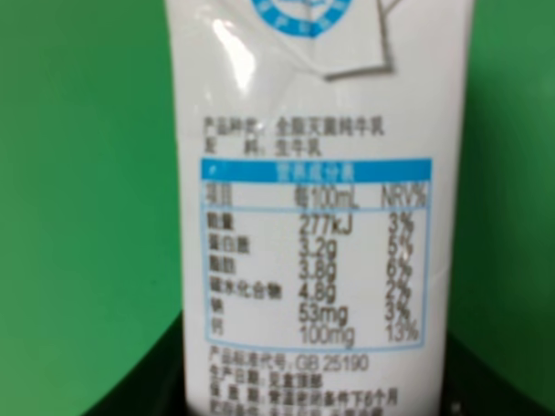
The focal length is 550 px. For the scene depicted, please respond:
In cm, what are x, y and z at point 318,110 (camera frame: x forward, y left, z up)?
(7.1, -0.5, 1.2)

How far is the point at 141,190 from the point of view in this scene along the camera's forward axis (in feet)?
0.588

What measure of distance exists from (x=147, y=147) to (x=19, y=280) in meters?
0.059

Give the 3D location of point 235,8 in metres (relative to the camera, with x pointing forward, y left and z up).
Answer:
(0.071, 0.005, 0.025)

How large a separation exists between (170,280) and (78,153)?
5.1cm

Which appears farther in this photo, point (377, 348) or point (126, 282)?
point (126, 282)

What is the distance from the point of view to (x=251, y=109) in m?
0.072

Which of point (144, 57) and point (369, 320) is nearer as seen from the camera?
point (369, 320)

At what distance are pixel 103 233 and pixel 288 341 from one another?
11.9 cm

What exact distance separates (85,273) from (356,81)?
0.136 m

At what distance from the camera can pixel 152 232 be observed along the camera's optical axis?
0.586 ft

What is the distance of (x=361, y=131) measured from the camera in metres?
0.071

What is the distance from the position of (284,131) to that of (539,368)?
0.142 meters

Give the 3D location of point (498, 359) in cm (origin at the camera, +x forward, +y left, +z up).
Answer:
(17.4, -6.8, -4.7)

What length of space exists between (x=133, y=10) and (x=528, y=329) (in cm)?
16.0

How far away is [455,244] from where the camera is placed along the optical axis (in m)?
0.175

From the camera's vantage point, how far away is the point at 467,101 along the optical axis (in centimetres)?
17.5

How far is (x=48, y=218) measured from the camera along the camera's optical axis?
7.09 inches

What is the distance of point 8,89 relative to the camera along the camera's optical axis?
182 mm

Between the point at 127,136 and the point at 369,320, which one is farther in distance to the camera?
the point at 127,136

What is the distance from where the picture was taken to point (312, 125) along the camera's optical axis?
2.80 inches
